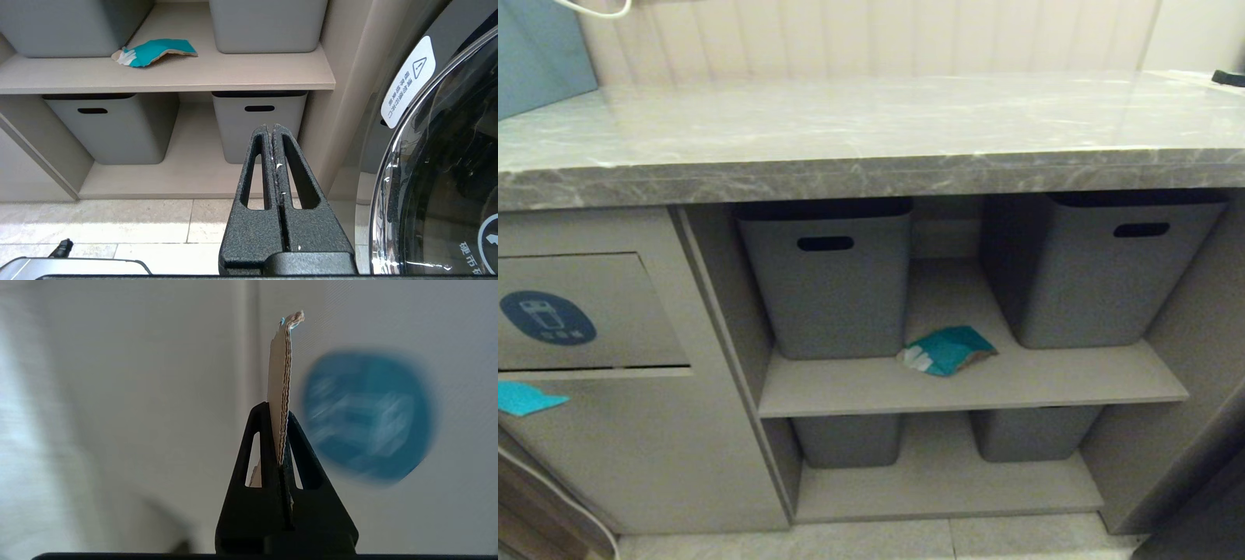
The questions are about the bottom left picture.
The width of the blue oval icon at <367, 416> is 9 cm.
